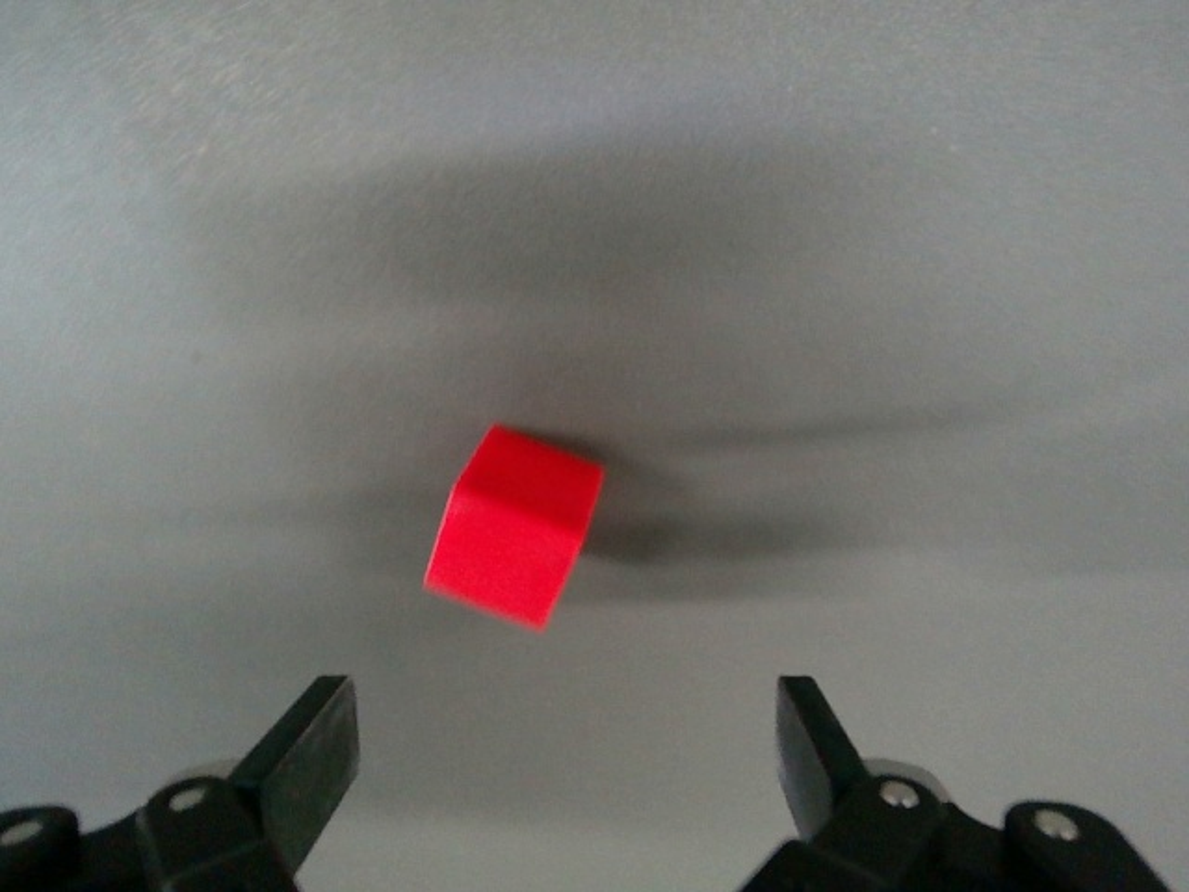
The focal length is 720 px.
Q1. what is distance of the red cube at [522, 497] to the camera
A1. 0.185 m

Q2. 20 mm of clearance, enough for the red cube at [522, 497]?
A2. no

